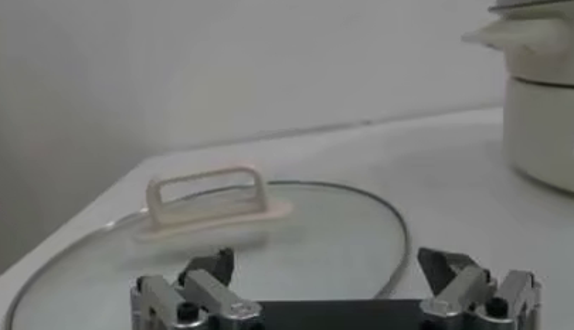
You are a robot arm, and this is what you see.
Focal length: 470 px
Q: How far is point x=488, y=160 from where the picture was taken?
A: 18.2 in.
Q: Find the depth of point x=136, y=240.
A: 13.7 in.
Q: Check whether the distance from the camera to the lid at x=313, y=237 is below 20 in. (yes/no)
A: Yes.
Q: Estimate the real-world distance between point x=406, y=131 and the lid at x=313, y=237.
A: 12.4 in.
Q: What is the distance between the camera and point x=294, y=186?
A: 19.0 in.
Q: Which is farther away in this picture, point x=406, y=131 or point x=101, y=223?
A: Point x=406, y=131.
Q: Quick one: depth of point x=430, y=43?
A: 26.0 in.
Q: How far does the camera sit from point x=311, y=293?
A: 11.5 in.
